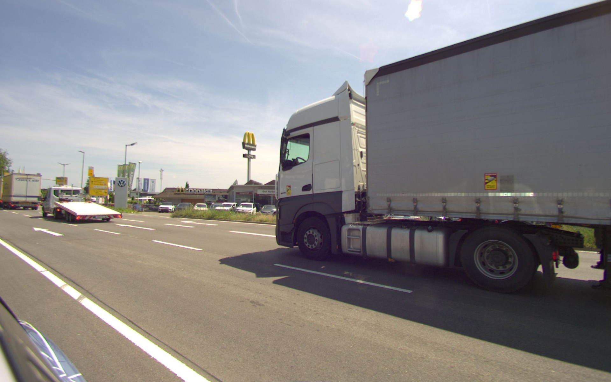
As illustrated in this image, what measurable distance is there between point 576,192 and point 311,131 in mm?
4864

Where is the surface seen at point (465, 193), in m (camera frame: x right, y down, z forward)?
(2.67, 0.06, 5.16)

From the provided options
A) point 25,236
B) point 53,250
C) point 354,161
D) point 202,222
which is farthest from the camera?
point 202,222

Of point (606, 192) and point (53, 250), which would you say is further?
point (53, 250)

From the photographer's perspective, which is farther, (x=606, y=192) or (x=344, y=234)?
(x=344, y=234)

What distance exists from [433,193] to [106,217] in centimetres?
1886

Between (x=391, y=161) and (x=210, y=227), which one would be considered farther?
(x=210, y=227)

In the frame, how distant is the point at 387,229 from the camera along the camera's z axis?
6.06m

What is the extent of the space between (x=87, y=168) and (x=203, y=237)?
128 ft

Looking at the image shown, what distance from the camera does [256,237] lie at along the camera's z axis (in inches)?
454

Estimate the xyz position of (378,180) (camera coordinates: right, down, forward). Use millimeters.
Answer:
(1510, -169, 6191)

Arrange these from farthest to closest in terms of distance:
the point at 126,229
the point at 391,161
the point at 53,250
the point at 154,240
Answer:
the point at 126,229 → the point at 154,240 → the point at 53,250 → the point at 391,161

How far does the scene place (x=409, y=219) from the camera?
23.4ft

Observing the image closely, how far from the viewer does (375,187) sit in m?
6.28

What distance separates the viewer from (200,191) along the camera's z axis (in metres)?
57.8

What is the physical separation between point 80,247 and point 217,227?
7035 millimetres

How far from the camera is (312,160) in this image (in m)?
7.62

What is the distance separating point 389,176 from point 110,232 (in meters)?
12.1

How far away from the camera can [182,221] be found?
20711mm

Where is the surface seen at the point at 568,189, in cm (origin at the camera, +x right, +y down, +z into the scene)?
(362, -1, 429)

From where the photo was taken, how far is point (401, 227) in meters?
5.93

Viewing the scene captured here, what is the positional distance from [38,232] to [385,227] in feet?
45.9

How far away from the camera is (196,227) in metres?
15.7
